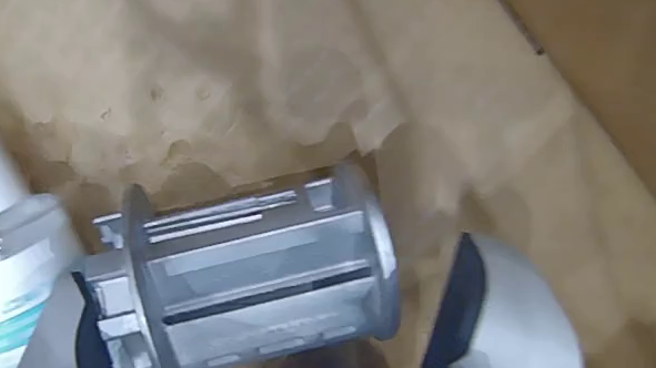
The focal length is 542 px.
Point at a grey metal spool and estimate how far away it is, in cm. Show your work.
Location: (247, 283)
Edges: (101, 323), (383, 215)
Size in the image = √((383 − 101)² + (323 − 215)²) = 302 px
Real size ≈ 5.9 cm
Depth = focal length × real size ÷ size in the image = 542 × 5.9 ÷ 302 = 10.6 cm
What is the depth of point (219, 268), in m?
0.106
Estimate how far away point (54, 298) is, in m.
0.108
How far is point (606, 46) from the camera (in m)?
0.108
